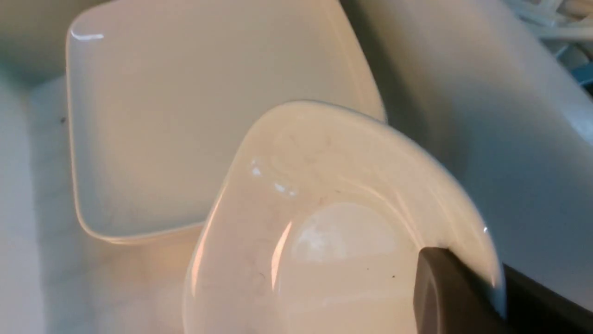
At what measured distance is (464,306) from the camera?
0.09 meters

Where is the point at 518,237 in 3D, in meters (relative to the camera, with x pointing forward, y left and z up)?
(0.253, -0.132, -0.039)

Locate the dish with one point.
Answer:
[324, 222]

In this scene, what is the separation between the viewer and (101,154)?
31.5 centimetres

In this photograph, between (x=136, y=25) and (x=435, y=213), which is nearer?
(x=435, y=213)

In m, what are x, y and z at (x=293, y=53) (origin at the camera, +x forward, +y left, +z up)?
(0.332, 0.004, 0.094)

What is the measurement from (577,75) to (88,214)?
32.6 cm

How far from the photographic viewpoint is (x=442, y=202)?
4.11 inches

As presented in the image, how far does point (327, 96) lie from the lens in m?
0.31

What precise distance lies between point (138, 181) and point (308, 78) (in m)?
0.15

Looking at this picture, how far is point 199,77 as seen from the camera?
33.7cm

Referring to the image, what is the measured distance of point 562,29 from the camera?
28.7 cm

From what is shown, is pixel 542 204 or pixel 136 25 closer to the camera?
pixel 542 204

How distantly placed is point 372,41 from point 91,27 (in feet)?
0.78

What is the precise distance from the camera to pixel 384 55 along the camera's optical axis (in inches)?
13.62

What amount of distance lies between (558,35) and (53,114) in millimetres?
436

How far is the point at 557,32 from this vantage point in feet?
0.94

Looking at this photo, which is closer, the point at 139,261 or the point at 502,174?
the point at 502,174
